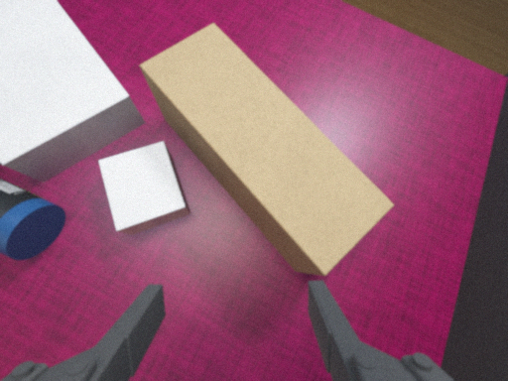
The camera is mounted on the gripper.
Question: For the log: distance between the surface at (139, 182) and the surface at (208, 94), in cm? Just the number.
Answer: 11.1

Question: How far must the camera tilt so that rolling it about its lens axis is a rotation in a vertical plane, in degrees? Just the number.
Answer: 73

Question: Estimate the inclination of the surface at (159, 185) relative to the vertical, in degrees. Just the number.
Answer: 90

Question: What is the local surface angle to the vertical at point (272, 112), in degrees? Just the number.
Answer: 90

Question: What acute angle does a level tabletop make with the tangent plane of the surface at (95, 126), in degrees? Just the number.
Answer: 90

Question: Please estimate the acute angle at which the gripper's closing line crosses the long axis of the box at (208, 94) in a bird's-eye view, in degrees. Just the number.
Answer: 50

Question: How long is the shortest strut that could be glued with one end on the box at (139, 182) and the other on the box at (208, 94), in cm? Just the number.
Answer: 2.2

